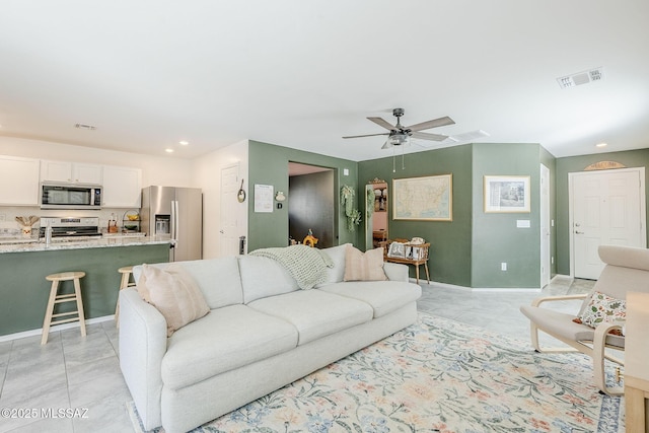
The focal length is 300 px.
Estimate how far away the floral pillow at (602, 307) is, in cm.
231.8
